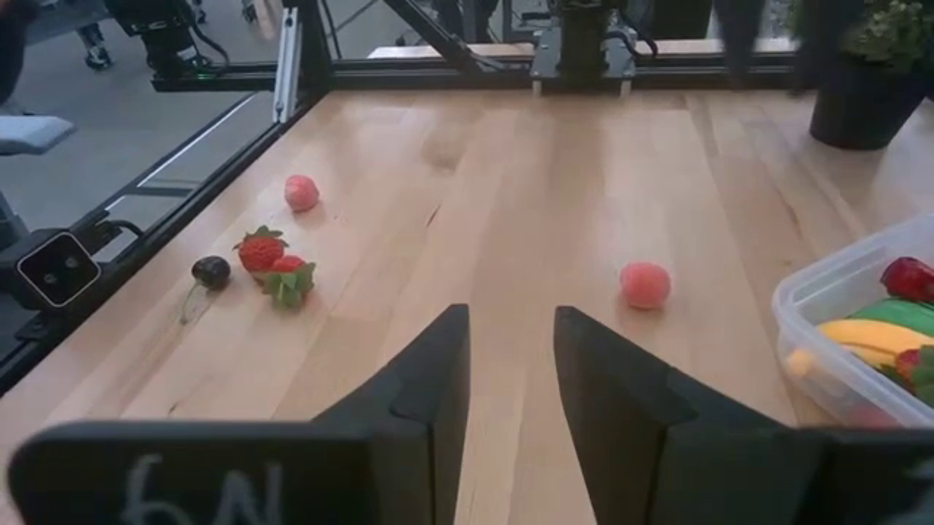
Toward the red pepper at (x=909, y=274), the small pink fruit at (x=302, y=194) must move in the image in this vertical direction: down.
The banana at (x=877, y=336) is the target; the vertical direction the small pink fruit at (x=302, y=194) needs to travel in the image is down.
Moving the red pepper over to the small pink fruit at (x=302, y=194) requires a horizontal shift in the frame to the left.
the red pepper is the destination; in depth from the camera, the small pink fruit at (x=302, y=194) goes closer
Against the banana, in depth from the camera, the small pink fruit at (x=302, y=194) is farther.
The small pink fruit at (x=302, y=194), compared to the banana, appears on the left side in the image.
